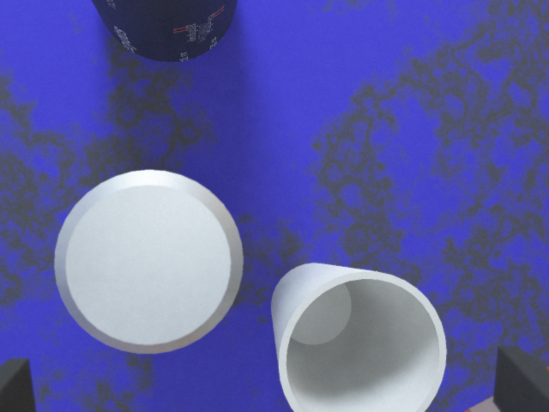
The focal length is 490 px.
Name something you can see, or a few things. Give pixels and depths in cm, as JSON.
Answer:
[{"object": "cup", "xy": [355, 341], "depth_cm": 26.6}, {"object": "can", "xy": [148, 262], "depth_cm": 13.6}]

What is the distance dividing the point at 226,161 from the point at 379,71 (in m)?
0.103

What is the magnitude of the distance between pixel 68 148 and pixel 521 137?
263 mm

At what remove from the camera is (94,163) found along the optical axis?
0.852 feet

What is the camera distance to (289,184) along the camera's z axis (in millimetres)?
278

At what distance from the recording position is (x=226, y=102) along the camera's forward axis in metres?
0.270

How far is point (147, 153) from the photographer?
10.40 inches

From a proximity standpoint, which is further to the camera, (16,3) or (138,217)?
(16,3)

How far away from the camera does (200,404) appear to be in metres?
0.275

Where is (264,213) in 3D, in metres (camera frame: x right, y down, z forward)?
(-0.006, 0.004, 0.276)

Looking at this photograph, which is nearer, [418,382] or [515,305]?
[418,382]

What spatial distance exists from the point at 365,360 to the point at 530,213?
0.144 metres

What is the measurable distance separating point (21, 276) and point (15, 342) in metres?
0.035

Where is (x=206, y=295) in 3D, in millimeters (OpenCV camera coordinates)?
(-19, 25, 139)

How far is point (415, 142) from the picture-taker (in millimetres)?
289

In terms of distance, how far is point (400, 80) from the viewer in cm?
28.6

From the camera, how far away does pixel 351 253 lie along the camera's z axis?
0.285 metres
